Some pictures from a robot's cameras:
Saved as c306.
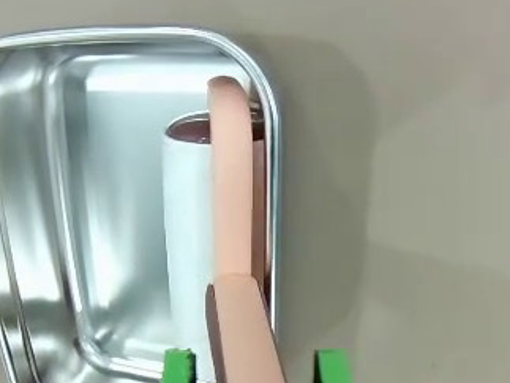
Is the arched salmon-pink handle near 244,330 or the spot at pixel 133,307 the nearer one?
the arched salmon-pink handle near 244,330
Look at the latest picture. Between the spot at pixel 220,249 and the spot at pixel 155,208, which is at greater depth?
the spot at pixel 155,208
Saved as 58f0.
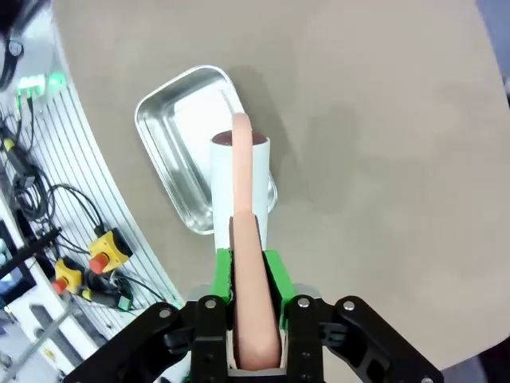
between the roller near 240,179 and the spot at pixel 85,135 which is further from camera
the spot at pixel 85,135
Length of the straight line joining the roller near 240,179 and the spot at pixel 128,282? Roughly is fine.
64 cm
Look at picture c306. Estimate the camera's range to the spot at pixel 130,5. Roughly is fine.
23 cm
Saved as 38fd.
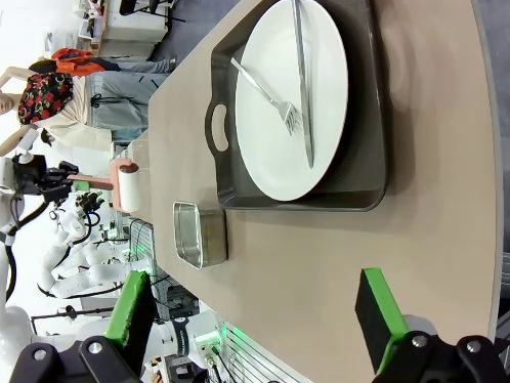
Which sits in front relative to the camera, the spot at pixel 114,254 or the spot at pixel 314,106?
the spot at pixel 314,106
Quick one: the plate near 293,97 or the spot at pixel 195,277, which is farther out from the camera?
the spot at pixel 195,277
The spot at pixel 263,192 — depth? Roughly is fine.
56 cm
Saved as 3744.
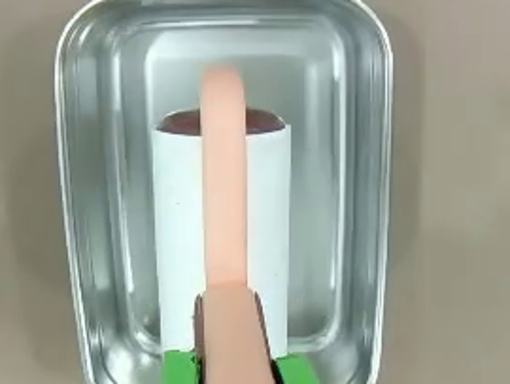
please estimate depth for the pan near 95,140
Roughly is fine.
29 cm
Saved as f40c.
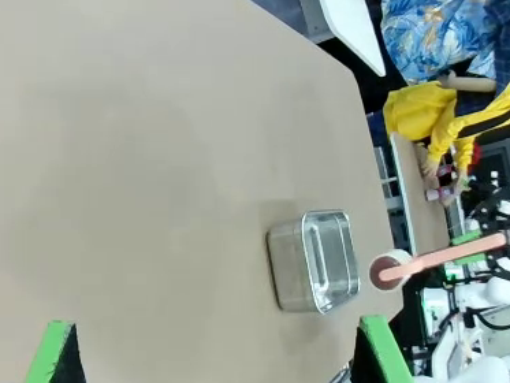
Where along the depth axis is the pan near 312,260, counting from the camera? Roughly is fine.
59 cm
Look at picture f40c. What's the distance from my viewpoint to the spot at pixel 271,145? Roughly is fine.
69 cm
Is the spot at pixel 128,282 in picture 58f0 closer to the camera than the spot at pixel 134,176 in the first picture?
no
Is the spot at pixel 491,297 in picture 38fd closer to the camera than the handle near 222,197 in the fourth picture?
no
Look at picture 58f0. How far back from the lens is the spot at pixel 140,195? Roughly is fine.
42 cm
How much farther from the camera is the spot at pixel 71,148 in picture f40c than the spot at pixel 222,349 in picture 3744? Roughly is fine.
21 cm
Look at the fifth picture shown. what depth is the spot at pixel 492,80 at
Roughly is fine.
167 cm
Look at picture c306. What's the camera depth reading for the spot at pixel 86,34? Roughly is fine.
18 cm
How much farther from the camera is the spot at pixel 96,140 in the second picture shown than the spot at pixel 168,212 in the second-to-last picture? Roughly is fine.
19 cm
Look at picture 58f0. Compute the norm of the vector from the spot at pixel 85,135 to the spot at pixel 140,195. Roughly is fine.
29 cm
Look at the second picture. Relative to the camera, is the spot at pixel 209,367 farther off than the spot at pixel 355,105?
no
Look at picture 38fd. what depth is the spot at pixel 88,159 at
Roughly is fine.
409 cm
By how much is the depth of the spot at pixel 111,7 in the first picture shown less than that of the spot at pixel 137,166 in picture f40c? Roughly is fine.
20 cm
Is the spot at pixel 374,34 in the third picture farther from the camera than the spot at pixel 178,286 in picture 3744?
yes
